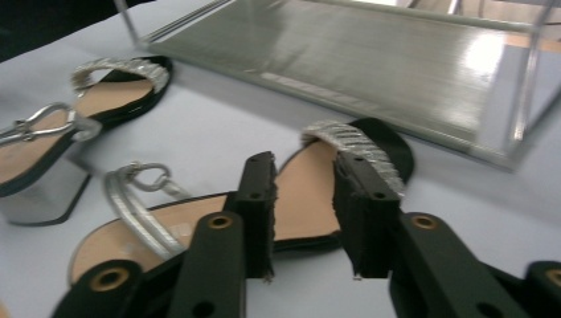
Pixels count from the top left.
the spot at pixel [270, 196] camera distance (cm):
8.0
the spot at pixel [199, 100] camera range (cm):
32.7
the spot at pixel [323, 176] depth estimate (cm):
21.7
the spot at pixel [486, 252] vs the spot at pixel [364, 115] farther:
spot at pixel [364, 115]
